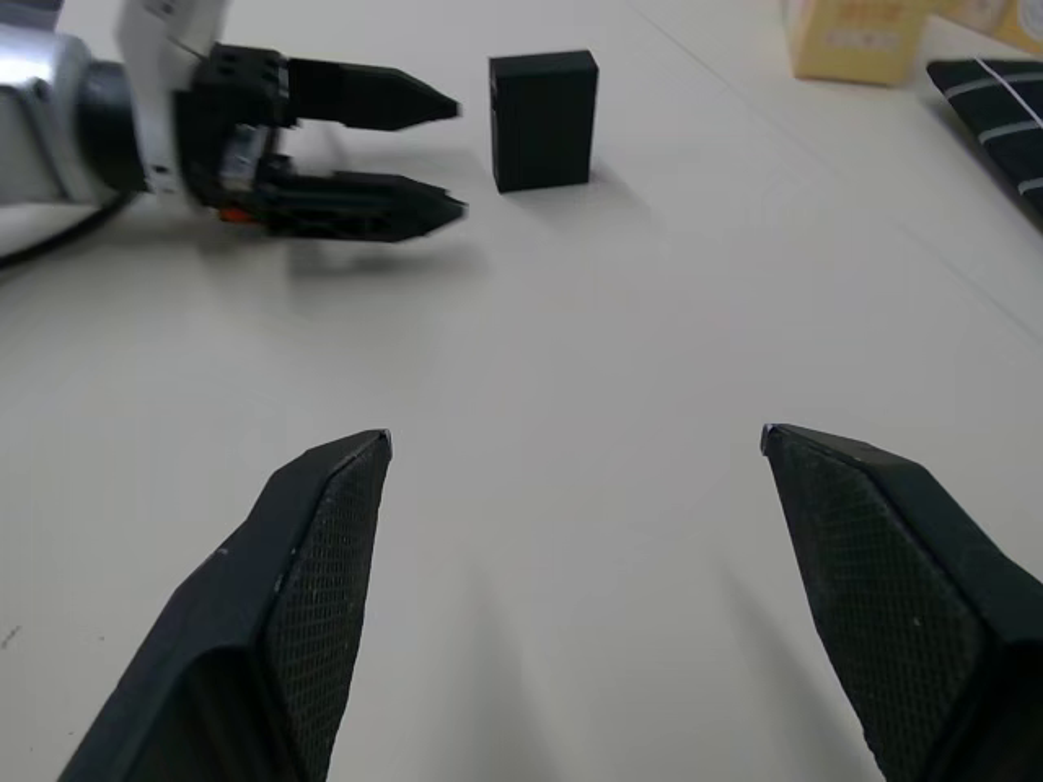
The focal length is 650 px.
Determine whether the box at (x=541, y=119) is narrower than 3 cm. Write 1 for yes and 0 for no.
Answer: 0
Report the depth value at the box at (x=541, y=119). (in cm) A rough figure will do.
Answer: It's roughly 29 cm from the lens.
